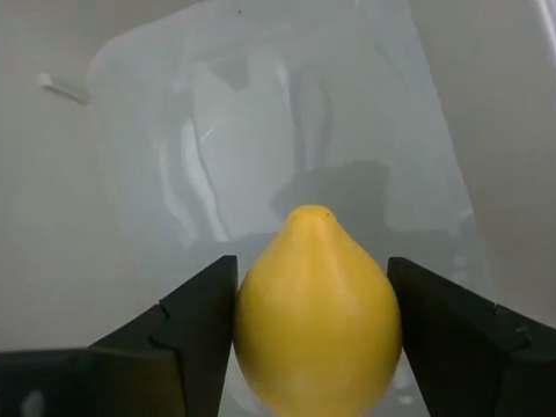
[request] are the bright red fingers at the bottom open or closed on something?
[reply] closed on something, but they're black, not red
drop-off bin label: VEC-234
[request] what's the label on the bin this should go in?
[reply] VEC-234
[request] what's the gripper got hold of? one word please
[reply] lemon
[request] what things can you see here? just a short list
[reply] a lemon, black gripper fingers, a pale see-through plastic item
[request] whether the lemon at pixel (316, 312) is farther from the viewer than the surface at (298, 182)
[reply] No.
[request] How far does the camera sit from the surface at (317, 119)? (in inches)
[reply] 4.6 inches.
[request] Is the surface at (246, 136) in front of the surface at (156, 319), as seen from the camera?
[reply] No.
